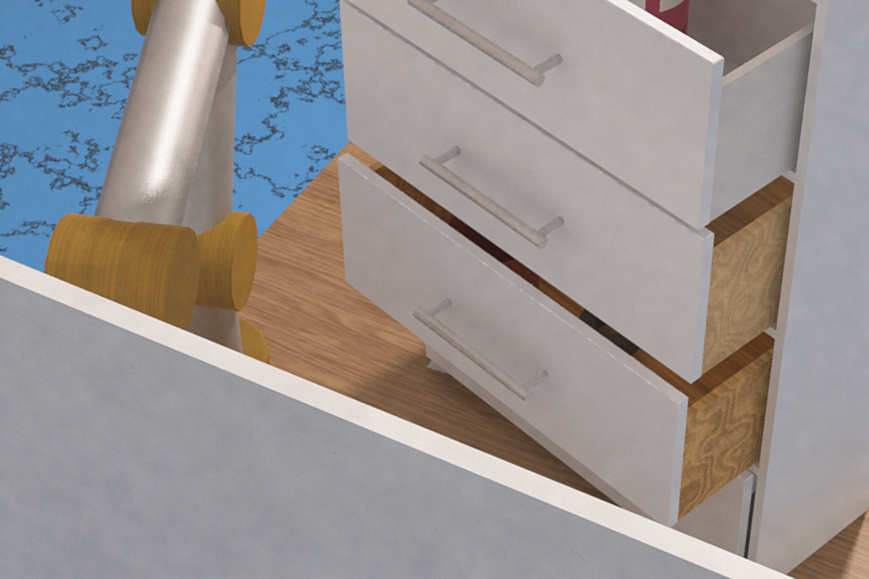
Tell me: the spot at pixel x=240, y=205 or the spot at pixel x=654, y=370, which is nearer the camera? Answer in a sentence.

The spot at pixel x=654, y=370 is closer to the camera.

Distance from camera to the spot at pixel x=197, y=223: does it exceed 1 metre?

yes

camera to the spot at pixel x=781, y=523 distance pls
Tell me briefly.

Somewhere near 1.95 metres.

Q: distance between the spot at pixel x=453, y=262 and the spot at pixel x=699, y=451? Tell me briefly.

Roughly 0.28 metres.

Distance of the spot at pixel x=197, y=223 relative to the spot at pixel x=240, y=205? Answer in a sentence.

That's roughly 1.64 metres.

